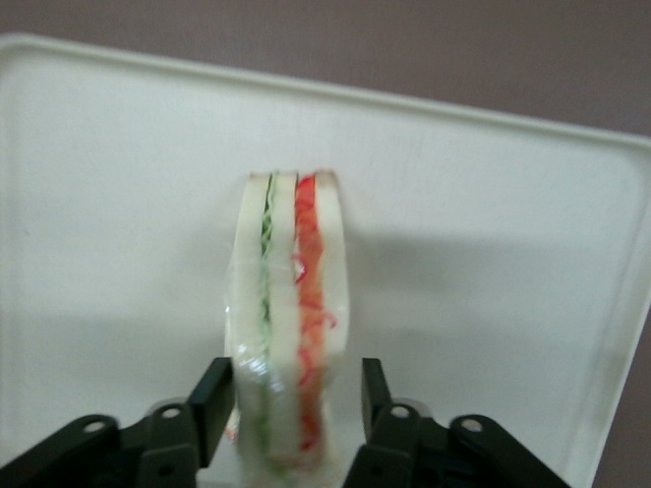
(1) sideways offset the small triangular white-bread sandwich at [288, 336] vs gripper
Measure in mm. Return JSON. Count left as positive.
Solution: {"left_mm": 2}
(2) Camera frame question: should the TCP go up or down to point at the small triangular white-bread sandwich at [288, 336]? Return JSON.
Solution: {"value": "up"}
